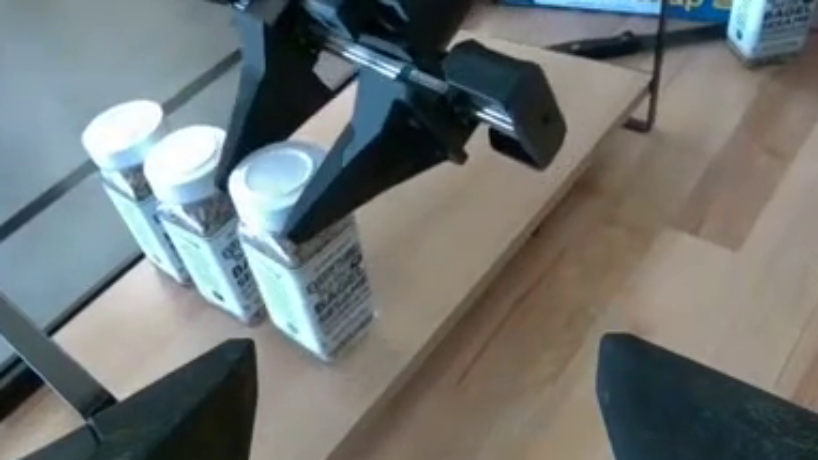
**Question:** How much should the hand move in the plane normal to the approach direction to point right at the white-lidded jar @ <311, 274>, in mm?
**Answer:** 31mm to the left, then 62mm down

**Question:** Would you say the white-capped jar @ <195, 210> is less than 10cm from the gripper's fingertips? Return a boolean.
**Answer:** False

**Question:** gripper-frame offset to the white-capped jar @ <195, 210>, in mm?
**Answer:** 88mm to the left, then 42mm down, then 226mm forward

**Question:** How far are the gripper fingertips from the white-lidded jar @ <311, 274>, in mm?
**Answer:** 204mm

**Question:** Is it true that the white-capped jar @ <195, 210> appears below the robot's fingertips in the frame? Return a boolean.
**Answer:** False

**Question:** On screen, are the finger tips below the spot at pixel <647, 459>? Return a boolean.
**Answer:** False

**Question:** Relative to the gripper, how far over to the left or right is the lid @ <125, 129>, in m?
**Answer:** 0.133m to the left

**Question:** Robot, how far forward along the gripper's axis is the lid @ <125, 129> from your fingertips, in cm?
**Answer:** 26.7cm

